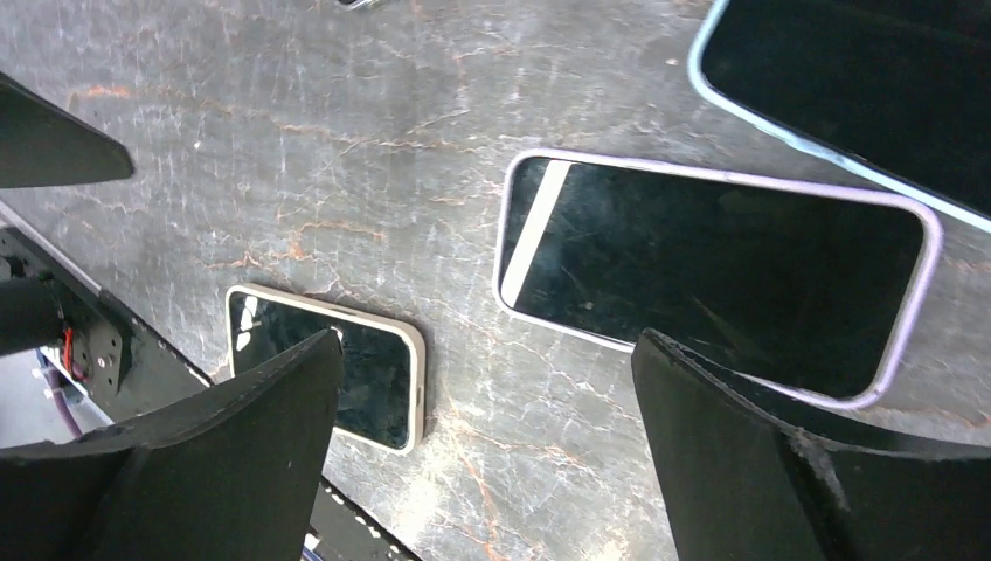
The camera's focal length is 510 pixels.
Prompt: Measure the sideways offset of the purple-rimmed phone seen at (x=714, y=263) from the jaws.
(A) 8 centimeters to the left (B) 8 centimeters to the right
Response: (B) 8 centimeters to the right

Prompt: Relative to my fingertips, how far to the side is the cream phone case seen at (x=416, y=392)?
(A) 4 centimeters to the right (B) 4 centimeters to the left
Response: (B) 4 centimeters to the left

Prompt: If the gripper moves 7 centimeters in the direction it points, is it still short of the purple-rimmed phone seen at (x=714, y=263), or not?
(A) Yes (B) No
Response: (B) No

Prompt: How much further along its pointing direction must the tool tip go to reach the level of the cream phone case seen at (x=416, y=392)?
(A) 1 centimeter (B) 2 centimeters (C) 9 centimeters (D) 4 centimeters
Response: (D) 4 centimeters

